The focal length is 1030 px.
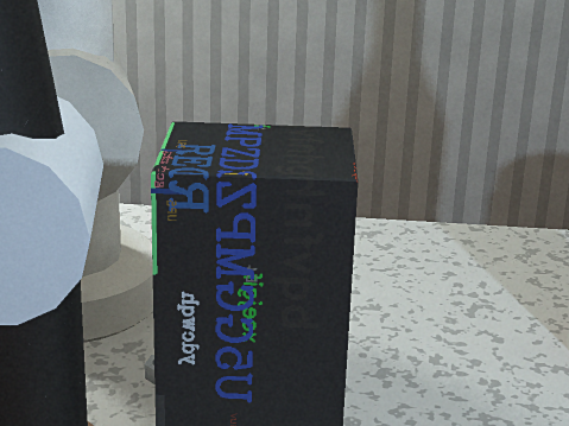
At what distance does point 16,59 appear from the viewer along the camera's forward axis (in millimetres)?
342

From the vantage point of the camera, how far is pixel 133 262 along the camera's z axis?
68.2cm

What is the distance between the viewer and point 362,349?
65.6 cm

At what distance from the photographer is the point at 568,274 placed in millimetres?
766

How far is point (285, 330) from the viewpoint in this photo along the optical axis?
1.351 ft

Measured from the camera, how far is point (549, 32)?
3.392ft

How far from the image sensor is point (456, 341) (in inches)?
26.38

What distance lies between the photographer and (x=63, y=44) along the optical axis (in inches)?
23.61

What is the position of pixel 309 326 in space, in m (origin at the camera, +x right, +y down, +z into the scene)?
(0.010, 0.046, 0.411)

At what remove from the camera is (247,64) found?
42.15 inches
